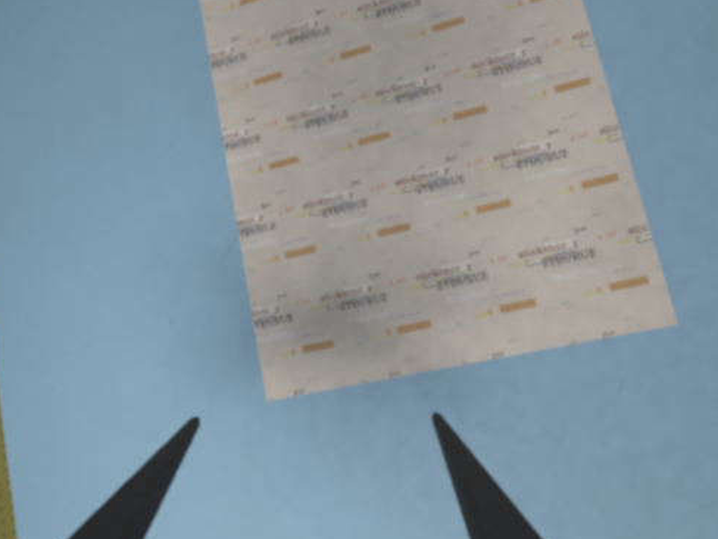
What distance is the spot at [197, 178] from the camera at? 25.5 centimeters
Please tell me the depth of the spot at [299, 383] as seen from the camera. 22.8 centimeters
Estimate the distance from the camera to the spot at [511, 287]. 21.7 centimeters
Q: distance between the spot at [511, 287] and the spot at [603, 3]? 15.8 centimeters
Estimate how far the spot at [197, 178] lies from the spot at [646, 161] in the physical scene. 24.3 centimeters
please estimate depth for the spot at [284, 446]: 22.5 centimeters
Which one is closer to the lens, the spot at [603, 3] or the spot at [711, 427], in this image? the spot at [711, 427]
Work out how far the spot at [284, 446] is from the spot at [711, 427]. 20.7 centimeters
